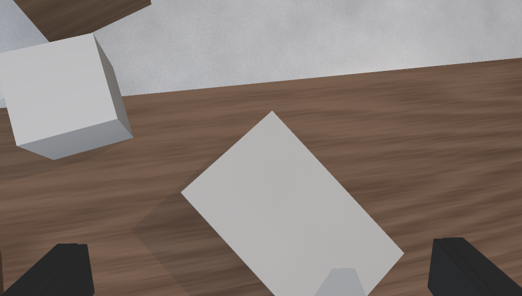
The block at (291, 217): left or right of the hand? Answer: My answer: right.
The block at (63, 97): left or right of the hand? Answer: My answer: left.
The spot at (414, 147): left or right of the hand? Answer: My answer: right.
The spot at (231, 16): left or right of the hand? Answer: My answer: left.
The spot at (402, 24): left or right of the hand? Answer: My answer: right.
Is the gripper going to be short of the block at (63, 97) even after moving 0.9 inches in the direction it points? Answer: Yes.
